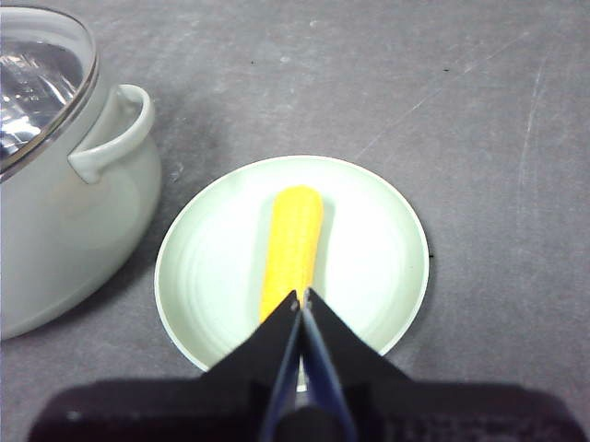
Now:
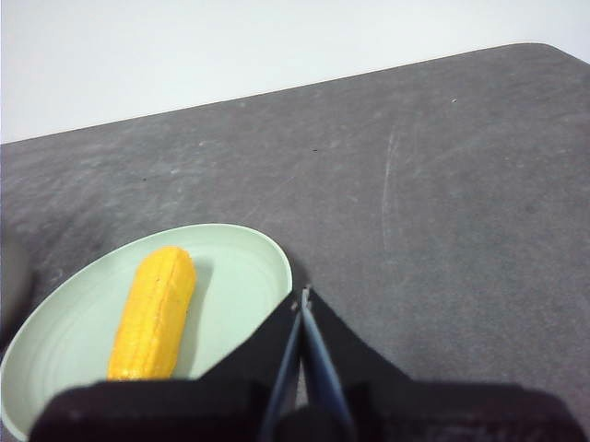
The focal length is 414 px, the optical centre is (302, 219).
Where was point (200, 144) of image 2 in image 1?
[311, 24]
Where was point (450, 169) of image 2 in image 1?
out of view
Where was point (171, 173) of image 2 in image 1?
[282, 61]
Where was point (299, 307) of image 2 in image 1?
on the gripper
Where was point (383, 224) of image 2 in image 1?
[518, 199]
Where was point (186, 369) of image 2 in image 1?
hidden
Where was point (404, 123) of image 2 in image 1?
[556, 58]
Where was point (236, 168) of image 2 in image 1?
[354, 73]
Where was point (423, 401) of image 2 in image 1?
on the gripper
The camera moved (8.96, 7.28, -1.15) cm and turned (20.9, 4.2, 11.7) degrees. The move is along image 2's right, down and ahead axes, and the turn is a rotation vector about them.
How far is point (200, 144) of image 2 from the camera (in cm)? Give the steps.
In image 1: (311, 24)
Lens distortion: small
Without the rotation = (311, 24) rotated by (-20.9, -4.2, -11.7) degrees = (259, 191)
Parallax in x = 259 − 200 = 59 px
Pixels from centre = 259 − 302 = -43 px
Depth = (focal length × move right − pixels from centre × move ahead) ÷ parallax = (414 × 8.96 − (-43) × (-1.15)) ÷ 59 = (3709.44 − 49.45) ÷ 59 = 3659.99 ÷ 59 = 62.0 cm
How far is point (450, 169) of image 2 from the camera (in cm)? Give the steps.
In image 1: out of view, so can't triangulate
Estimated depth ≈ 41.1 cm
